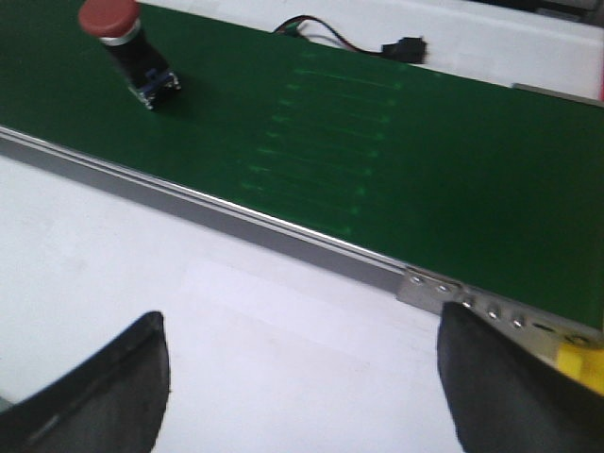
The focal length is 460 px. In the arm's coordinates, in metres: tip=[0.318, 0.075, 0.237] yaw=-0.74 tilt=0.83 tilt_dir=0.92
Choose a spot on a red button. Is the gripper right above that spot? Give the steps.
Red button: pixel (104, 18)
Spot straight below the gripper: (344, 411)
Error right in the image ≈ -0.118 m
Error up in the image ≈ 0.198 m
Image right, in the arm's axes = (cos(yaw), sin(yaw)) = (cos(-0.74), sin(-0.74)) = (0.738, -0.674)
Image up, in the arm's axes = (-sin(yaw), cos(yaw)) = (0.674, 0.738)
Move = error right × image right + error up × image up = -0.118 × (0.738, -0.674) + 0.198 × (0.674, 0.738) = (0.046, 0.226) m
Goal = tip + move = (0.318, 0.075) + (0.046, 0.226) = (0.364, 0.301) m
Length of the move = √(0.046² + 0.226²) = 0.231 m
Lined up (within 0.02 m)? 0.231 ≥ 0.02, so no
